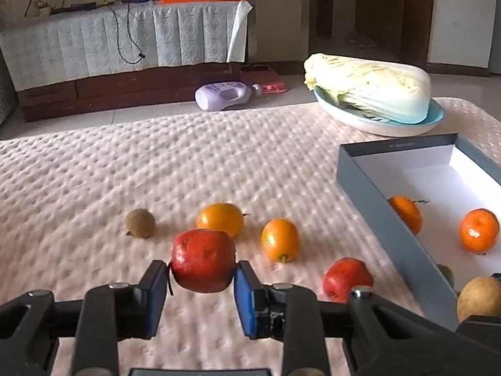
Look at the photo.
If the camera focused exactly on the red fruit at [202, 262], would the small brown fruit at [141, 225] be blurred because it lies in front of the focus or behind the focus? behind the focus
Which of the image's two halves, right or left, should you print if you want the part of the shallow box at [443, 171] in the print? right
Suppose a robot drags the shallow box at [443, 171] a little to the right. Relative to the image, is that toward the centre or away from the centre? away from the centre
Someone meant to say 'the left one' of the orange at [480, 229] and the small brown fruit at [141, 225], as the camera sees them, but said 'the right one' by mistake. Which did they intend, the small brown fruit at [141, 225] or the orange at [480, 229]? the small brown fruit
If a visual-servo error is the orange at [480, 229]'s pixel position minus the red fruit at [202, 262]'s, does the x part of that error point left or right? right
